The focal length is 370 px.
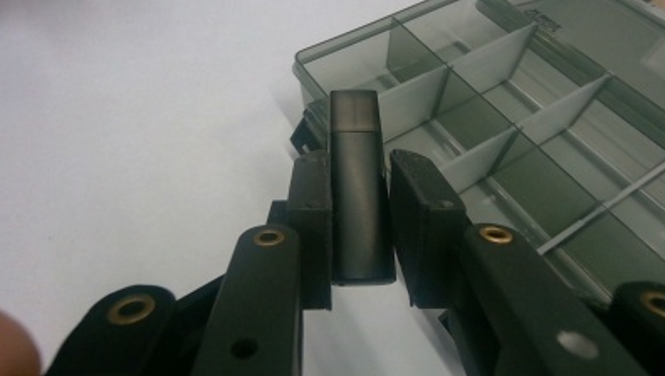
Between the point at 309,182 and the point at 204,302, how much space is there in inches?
1.47

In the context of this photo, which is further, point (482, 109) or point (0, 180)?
point (0, 180)

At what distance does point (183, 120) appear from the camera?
0.227 m

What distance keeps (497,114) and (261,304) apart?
15.4 cm

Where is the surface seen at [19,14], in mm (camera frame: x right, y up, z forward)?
(-245, 136, 285)

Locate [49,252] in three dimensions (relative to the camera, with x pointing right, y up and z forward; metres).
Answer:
(-0.144, -0.033, 0.184)

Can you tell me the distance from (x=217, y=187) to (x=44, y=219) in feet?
0.305

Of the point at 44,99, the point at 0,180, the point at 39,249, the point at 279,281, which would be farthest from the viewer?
the point at 44,99

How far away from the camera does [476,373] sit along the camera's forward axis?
0.222 ft

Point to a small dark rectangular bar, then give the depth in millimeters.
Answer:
(356, 126), 125 millimeters

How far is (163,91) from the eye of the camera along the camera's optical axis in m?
0.239

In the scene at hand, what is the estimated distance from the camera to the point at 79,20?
0.280 m

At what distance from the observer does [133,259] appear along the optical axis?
7.13 inches

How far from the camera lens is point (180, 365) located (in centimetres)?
6.2

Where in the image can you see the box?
(518, 114)

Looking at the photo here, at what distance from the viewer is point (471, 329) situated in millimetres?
70

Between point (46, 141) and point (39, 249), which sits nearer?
point (39, 249)

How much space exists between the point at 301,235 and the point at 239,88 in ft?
0.601

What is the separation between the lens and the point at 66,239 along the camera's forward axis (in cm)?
18.8
